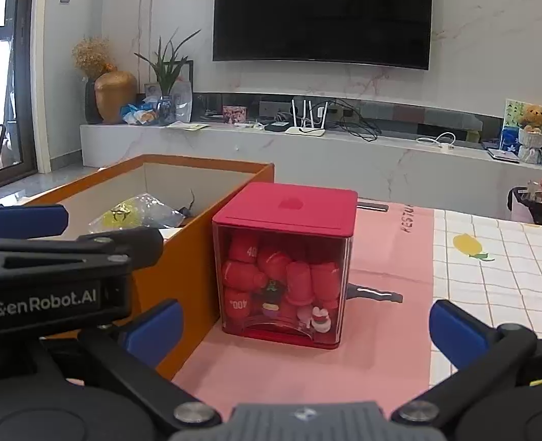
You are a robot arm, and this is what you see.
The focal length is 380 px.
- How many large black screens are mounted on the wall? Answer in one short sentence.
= There is one large black screen on the wall.
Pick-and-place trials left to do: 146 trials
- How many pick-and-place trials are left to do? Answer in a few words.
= 146 trials
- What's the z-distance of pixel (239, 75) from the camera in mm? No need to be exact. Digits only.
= 2087
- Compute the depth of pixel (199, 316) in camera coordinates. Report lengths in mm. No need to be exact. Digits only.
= 325
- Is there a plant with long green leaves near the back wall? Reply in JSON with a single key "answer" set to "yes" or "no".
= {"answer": "yes"}
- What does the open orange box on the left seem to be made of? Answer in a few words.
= Cardboard
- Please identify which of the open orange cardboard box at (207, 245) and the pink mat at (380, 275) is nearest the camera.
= open orange cardboard box
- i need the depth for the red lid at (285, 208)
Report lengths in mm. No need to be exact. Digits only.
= 322
